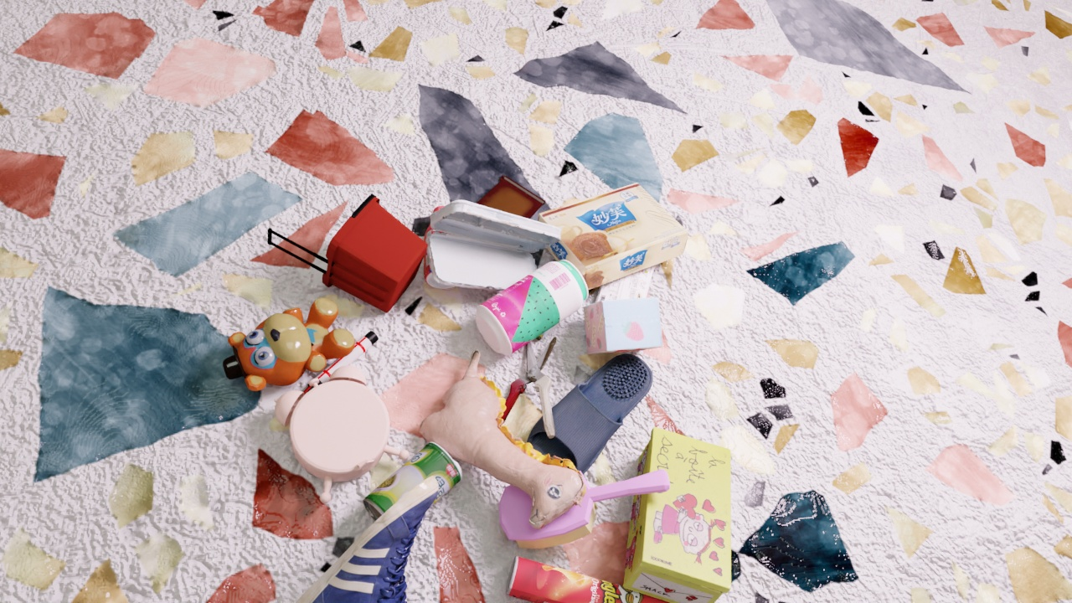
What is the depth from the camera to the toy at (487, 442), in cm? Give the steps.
Edge pixels: (448, 389), (555, 517)
Actual span parallel to the image plane ~ 22.9 cm
Apparent span = sqrt((555 - 448)**2 + (517 - 389)**2) = 167 px
Focal length ~ 770 px
Distance = focal length * actual span / apparent span = 770 * 22.9 / 167 = 105.6 cm
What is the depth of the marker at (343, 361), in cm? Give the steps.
Edge pixels: (303, 394), (375, 333)
Actual span parallel to the image plane ~ 13.7 cm
Apparent span = sqrt((375 - 303)**2 + (394 - 333)**2) = 94 px
Distance = focal length * actual span / apparent span = 770 * 13.7 / 94 = 112.2 cm
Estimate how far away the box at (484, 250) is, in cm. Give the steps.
Edge pixels: (426, 233), (560, 238)
Actual span parallel to the image plane ~ 20.7 cm
Apparent span = sqrt((560 - 426)**2 + (238 - 233)**2) = 134 px
Distance = focal length * actual span / apparent span = 770 * 20.7 / 134 = 118.9 cm
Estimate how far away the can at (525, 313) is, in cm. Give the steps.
Edge pixels: (482, 337), (582, 275)
Actual span parallel to the image plane ~ 18.1 cm
Apparent span = sqrt((582 - 482)**2 + (337 - 275)**2) = 118 px
Distance = focal length * actual span / apparent span = 770 * 18.1 / 118 = 118.1 cm
